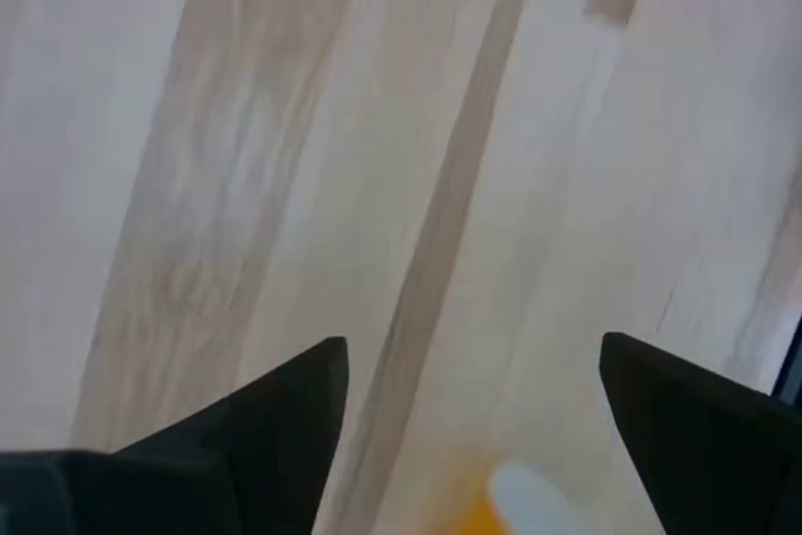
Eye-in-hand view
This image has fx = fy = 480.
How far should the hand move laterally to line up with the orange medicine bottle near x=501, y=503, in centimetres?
Probably 1.6 cm to the right.

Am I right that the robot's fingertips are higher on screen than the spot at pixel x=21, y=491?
Yes.

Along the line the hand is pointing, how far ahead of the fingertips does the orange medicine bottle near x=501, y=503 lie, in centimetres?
It's 3.6 cm.

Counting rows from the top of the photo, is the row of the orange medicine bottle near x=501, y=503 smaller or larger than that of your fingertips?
The row number is larger for the orange medicine bottle near x=501, y=503.

